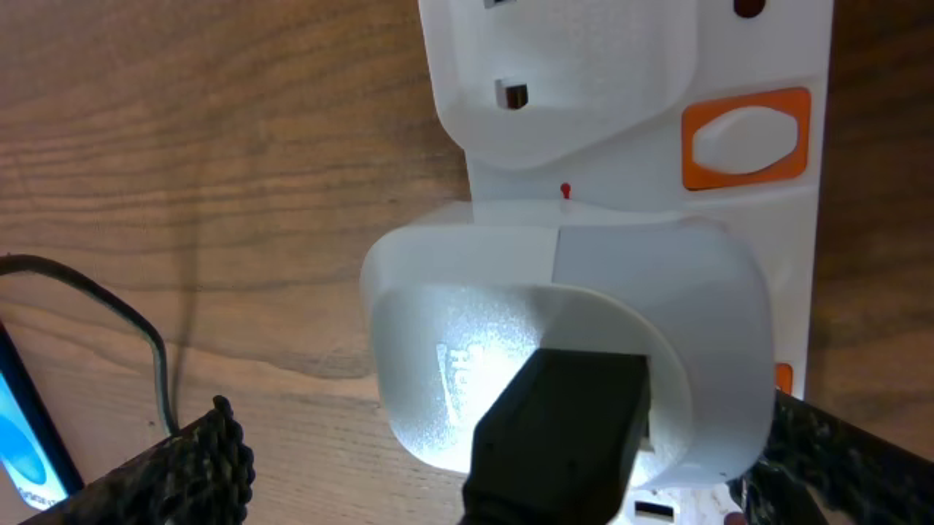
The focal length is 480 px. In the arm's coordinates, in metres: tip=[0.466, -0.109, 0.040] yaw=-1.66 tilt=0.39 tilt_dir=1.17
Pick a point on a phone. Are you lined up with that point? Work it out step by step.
Phone: pixel (34, 454)
Where the gripper would land: (461, 434)
Error right in the picture ≈ -0.306 m
Error up in the picture ≈ -0.142 m
Picture right, in the arm's axes = (cos(yaw), sin(yaw)) = (cos(-1.66), sin(-1.66)) = (-0.089, -0.996)
Picture up, in the arm's axes = (-sin(yaw), cos(yaw)) = (0.996, -0.089)
Move = error right × picture right + error up × picture up = -0.306 × (-0.089, -0.996) + (-0.142) × (0.996, -0.089) = (-0.114, 0.317) m
Goal = tip + move = (0.466, -0.109) + (-0.114, 0.317) = (0.352, 0.208) m
Distance to move = √((-0.114)² + 0.317²) = 0.337 m
Lined up (within 0.02 m)? 0.337 ≥ 0.02, so no
